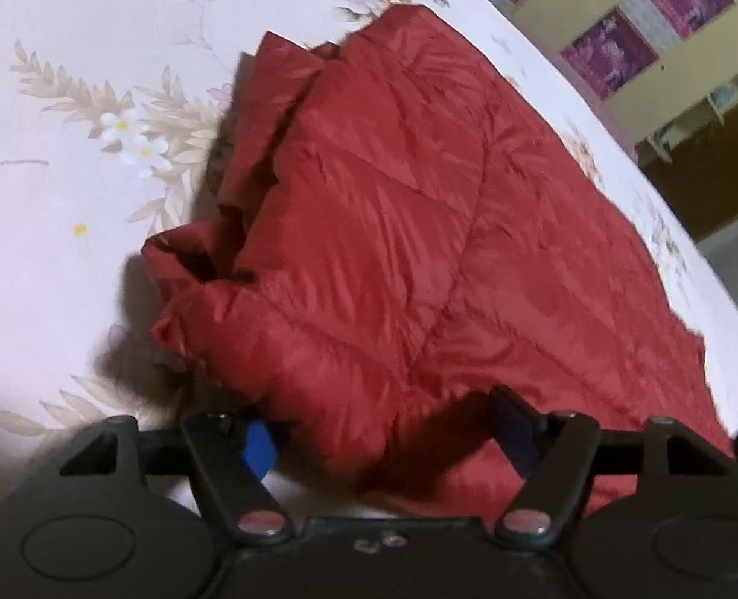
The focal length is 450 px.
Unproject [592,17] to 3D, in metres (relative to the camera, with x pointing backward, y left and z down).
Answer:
(-1.800, -1.153, -1.490)

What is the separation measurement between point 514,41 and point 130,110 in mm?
608

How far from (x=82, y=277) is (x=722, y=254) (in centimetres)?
372.3

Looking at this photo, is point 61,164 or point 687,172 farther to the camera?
point 687,172

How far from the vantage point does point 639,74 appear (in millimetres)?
1898

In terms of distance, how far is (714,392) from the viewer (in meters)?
0.50

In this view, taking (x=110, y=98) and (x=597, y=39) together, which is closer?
(x=110, y=98)

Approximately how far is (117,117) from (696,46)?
2.66 meters

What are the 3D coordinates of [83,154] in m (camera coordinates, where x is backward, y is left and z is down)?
(-0.150, 0.118, -0.058)

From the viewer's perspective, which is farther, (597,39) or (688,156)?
(688,156)

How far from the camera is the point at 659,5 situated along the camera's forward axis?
1576mm

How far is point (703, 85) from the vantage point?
1746 mm

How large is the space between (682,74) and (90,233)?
2.70 meters

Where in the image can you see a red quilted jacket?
[437, 216]

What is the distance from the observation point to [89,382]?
12.3cm

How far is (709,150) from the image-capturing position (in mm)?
2282

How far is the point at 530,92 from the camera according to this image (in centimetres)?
50.6

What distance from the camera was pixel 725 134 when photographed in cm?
215.3

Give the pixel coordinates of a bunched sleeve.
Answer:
(195, 253)

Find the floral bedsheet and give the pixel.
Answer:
(44, 60)
